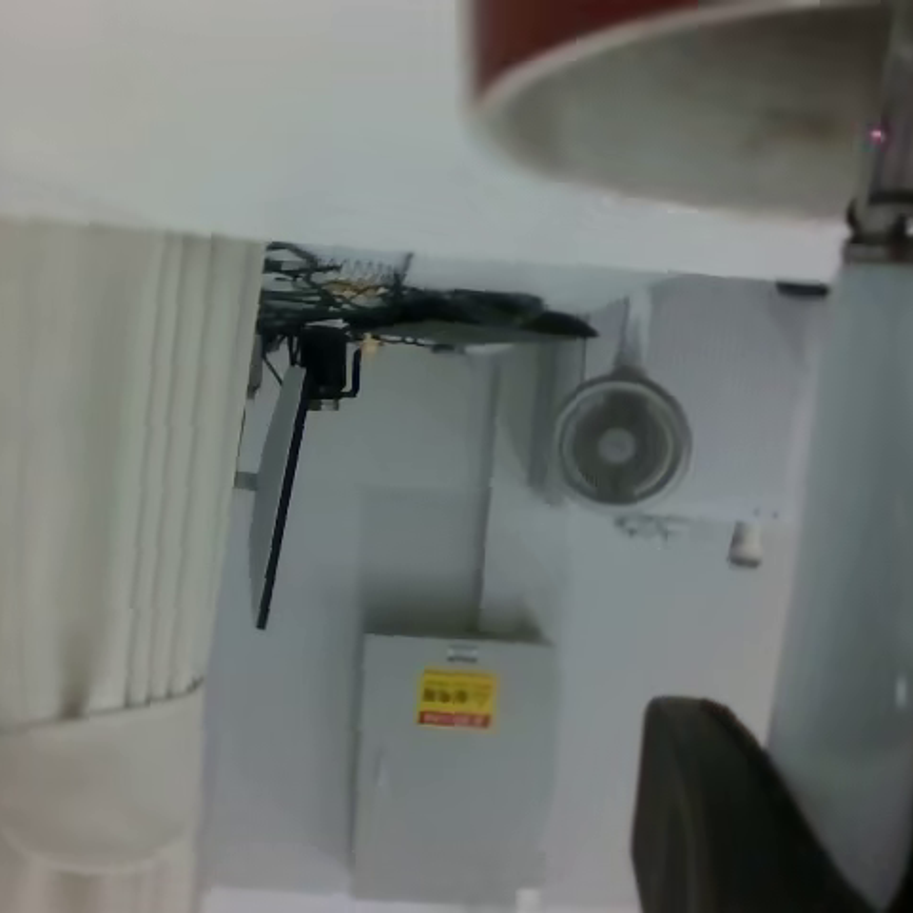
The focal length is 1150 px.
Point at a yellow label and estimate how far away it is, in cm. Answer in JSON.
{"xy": [455, 699], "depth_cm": 357.1}
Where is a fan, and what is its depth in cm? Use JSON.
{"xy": [621, 442], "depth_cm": 313.3}
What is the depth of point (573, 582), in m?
3.565
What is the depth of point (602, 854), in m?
3.559
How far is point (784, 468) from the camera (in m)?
3.328
